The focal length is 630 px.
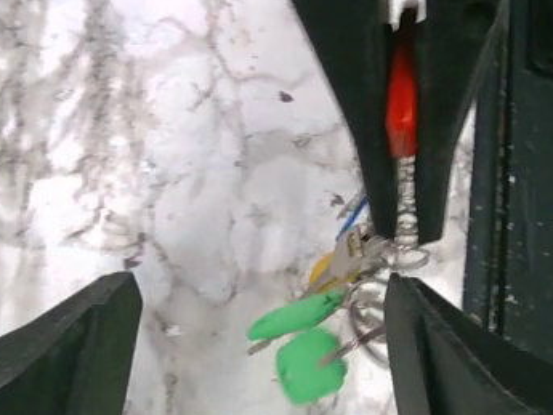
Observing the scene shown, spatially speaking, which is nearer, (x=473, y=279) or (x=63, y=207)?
(x=63, y=207)

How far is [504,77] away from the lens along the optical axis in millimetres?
481

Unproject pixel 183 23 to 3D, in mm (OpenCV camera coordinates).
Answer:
(-63, -124, 426)

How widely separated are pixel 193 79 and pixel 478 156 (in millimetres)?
210

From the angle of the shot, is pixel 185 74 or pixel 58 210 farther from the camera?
pixel 185 74

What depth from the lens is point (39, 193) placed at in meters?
0.36

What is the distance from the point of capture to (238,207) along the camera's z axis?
0.39m

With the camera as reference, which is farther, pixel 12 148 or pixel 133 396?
pixel 12 148

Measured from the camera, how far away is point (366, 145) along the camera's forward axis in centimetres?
17.0

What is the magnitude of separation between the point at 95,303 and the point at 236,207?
267mm

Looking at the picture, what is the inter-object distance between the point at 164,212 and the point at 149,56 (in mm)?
107

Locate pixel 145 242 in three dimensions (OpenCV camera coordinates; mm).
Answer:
(-77, 21, 370)

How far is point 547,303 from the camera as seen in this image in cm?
42.1

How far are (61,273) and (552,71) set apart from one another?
1.272 feet

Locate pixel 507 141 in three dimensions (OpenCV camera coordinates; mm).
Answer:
(172, -49, 464)

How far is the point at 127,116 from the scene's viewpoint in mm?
394

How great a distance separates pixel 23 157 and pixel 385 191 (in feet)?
0.86

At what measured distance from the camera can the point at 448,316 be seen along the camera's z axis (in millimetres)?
116

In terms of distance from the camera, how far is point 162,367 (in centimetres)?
34.9

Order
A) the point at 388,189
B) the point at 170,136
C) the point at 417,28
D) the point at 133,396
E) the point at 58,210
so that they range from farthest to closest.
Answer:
1. the point at 170,136
2. the point at 58,210
3. the point at 133,396
4. the point at 388,189
5. the point at 417,28

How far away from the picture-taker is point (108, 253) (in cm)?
36.3

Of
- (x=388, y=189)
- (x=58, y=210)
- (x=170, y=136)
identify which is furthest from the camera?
(x=170, y=136)

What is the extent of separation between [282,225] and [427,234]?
20.9 cm
